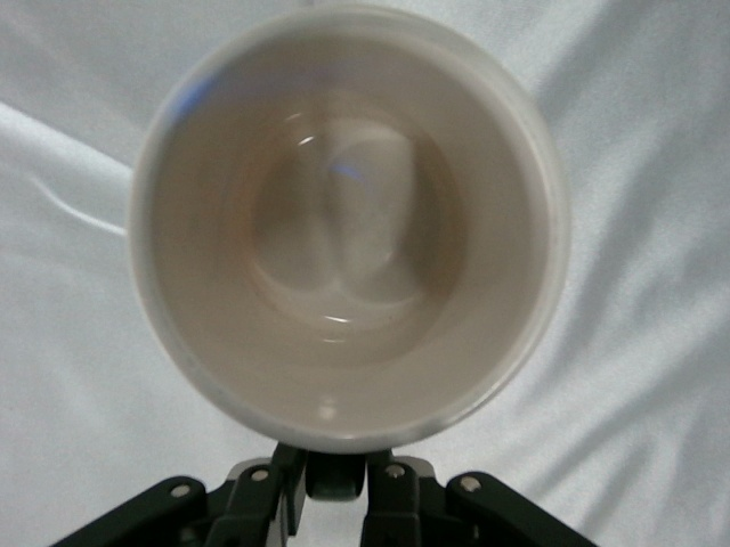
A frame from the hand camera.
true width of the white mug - 9.7 cm
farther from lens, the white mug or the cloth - the cloth
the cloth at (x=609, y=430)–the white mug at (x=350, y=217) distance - 15.0 cm
